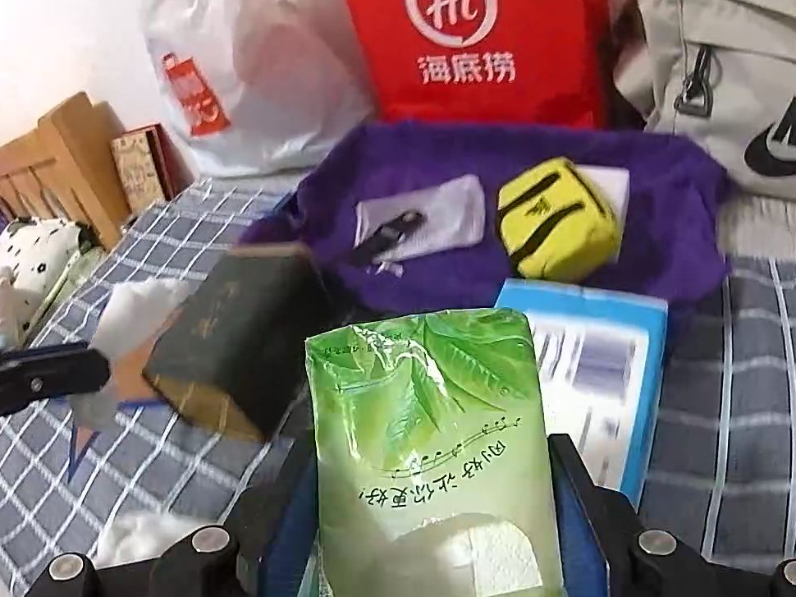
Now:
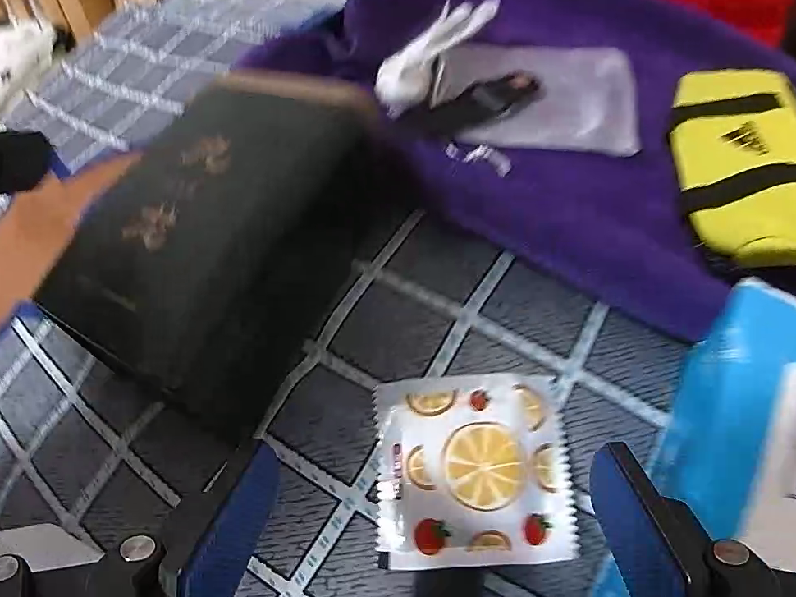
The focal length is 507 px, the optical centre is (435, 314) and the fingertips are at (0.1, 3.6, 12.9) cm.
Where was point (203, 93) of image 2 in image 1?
[218, 263]
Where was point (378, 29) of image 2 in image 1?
[320, 201]
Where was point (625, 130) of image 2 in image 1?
[475, 227]
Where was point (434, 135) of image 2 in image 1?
[358, 263]
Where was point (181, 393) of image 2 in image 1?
[229, 427]
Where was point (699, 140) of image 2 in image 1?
[515, 222]
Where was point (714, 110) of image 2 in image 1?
[522, 199]
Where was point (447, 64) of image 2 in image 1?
[364, 216]
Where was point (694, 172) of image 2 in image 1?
[514, 242]
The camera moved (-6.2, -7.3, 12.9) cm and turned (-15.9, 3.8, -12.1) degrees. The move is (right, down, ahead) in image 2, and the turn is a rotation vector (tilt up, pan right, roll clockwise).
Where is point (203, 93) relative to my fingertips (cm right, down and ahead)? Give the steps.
In image 1: (218, 263)
Lens distortion: too large to triangulate
Estimated depth ≈ 17.2 cm
Right of the camera ≈ -9.2 cm
Down from the camera ≈ -8.8 cm
From the fingertips = (right, down, depth) - fingertips = (-9.2, -8.8, 17.2) - (0.1, 3.6, 12.9) = (-9.3, -12.4, 4.3) cm
Between the fingers? no
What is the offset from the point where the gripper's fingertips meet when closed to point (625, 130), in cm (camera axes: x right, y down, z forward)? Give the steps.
In image 1: (475, 227)
Lens distortion: too large to triangulate
Estimated depth ≈ 22.2 cm
Right of the camera ≈ 9.3 cm
Down from the camera ≈ -9.0 cm
From the fingertips = (right, down, depth) - fingertips = (9.3, -9.0, 22.2) - (0.1, 3.6, 12.9) = (9.2, -12.6, 9.3) cm
Between the fingers? no
